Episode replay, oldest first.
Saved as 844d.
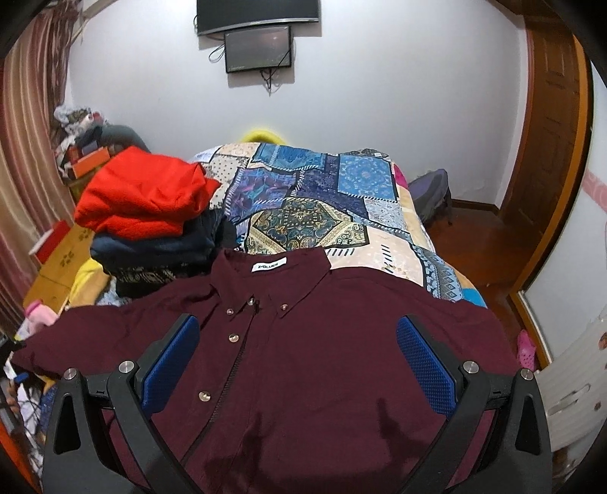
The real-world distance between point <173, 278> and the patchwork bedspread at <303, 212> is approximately 10.9in.
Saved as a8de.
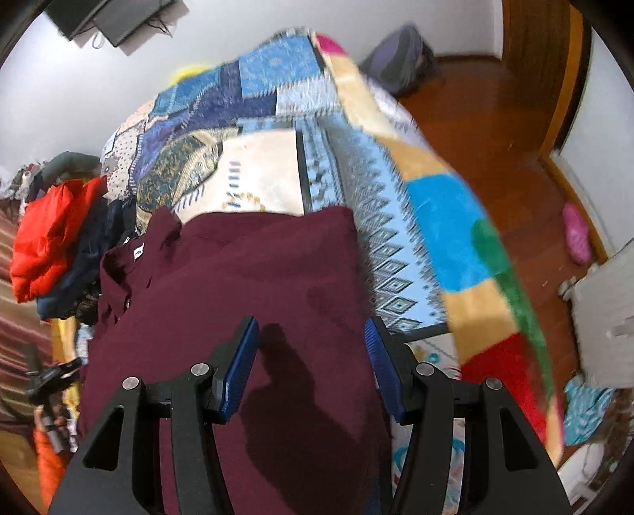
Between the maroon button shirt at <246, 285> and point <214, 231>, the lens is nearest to the maroon button shirt at <246, 285>.
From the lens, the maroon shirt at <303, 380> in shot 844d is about 7.9in away.
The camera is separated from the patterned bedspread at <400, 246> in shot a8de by 6.7in.
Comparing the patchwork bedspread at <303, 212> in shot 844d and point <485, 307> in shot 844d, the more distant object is the patchwork bedspread at <303, 212> in shot 844d.
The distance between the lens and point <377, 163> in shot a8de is 8.0in.
